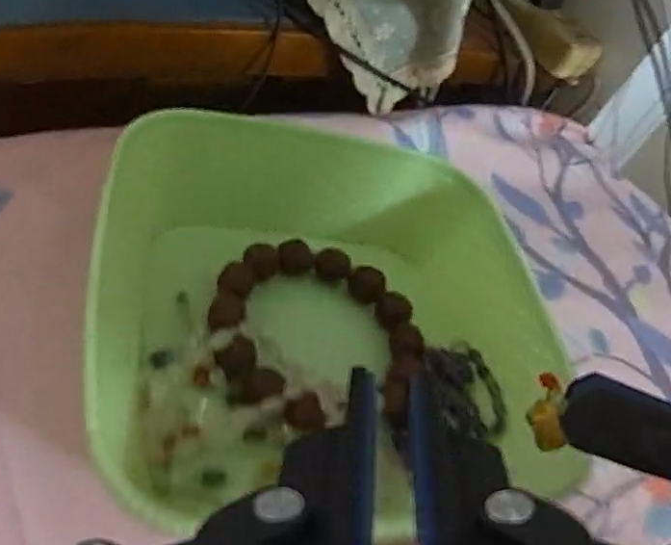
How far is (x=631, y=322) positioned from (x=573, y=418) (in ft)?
0.757

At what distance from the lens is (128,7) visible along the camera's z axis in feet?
0.910

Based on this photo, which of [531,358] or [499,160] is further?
[499,160]

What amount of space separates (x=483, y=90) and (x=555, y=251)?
0.154 metres

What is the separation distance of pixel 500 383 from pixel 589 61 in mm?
336

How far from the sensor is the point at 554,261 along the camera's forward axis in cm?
35.2

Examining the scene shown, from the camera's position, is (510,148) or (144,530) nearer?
(144,530)

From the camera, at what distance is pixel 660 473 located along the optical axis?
132 millimetres

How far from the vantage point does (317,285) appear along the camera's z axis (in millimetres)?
261

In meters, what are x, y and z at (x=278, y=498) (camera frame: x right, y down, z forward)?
(-0.008, 0.032, 0.080)

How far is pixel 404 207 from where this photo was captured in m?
0.286

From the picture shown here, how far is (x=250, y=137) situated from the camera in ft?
0.809

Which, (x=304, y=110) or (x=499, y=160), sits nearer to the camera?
(x=304, y=110)

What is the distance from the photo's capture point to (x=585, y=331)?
319 mm

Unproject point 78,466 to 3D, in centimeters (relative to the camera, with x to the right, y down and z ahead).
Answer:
(-8.7, 6.5, 17.9)

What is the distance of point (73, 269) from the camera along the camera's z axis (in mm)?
225

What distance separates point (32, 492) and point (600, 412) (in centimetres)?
17.5
